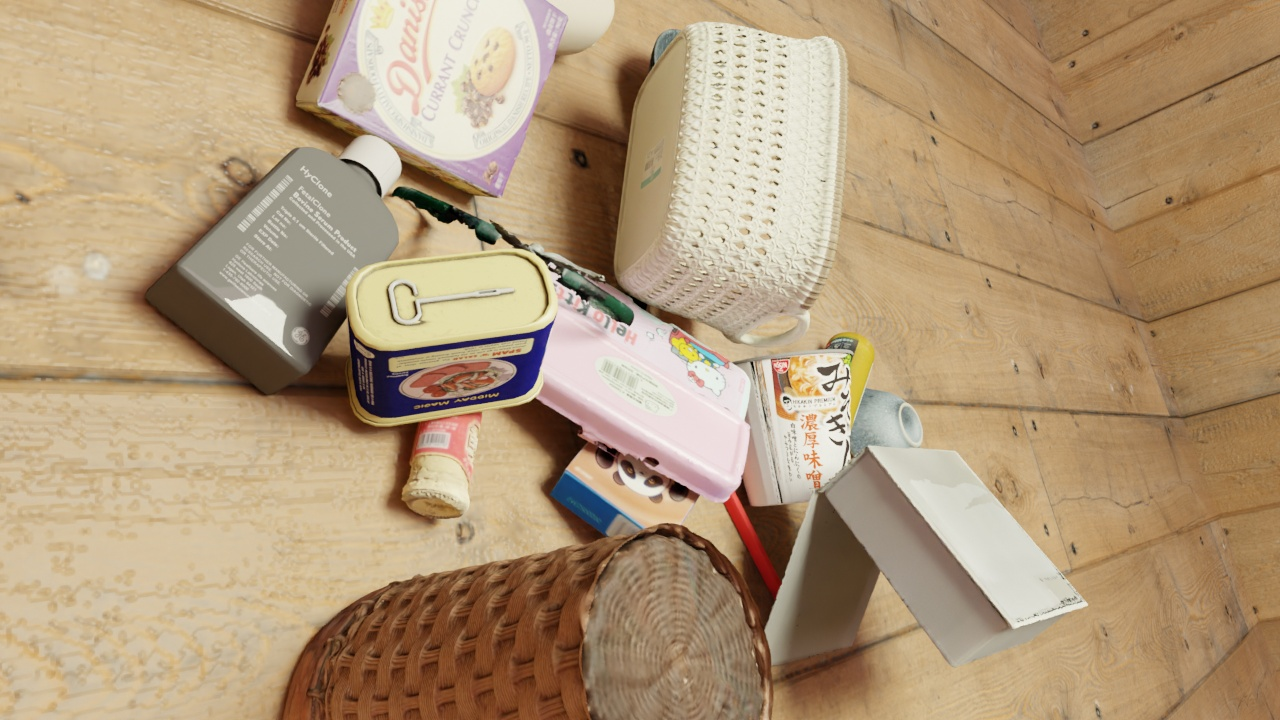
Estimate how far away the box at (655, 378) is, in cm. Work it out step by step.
Endpoints: (548, 338), (748, 435)
Real span ≈ 16.3 cm
Span in the image = sqrt((748 - 548)^2 + (435 - 338)^2) = 222 px
Focal length ≈ 920 px
Depth = focal length * real span / span in the image = 920 * 16.3 / 222 = 67.5 cm
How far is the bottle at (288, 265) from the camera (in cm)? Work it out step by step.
Endpoints: (203, 347), (397, 152)
Real span ≈ 16.0 cm
Span in the image = sqrt((397 - 203)^2 + (347 - 152)^2) = 275 px
Depth = focal length * real span / span in the image = 920 * 16.0 / 275 = 53.5 cm
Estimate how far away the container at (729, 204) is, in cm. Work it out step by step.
Endpoints: (737, 24), (739, 344)
Real span ≈ 25.7 cm
Span in the image = sqrt((739 - 737)^2 + (344 - 24)^2) = 320 px
Depth = focal length * real span / span in the image = 920 * 25.7 / 320 = 73.9 cm
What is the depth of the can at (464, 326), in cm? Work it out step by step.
Endpoints: (346, 308), (558, 308)
Real span ≈ 12.0 cm
Span in the image = 558 - 346 = 212 px
Depth = focal length * real span / span in the image = 920 * 12.0 / 212 = 52.1 cm
